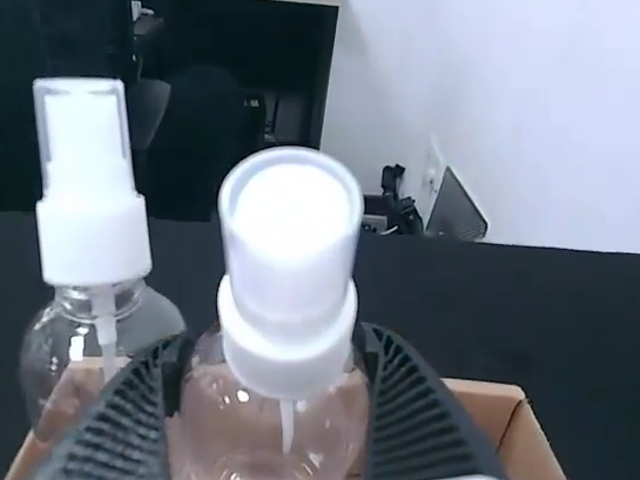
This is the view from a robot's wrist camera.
lens-to-spot at pixel [217, 274] distance (mm): 269
the spot at pixel [485, 337] vs the spot at pixel [405, 474] farther: spot at pixel [485, 337]
larger camera distance the spot at pixel [384, 177] or the spot at pixel [579, 400]: spot at pixel [384, 177]
depth of the spot at pixel [594, 313] (mm): 286
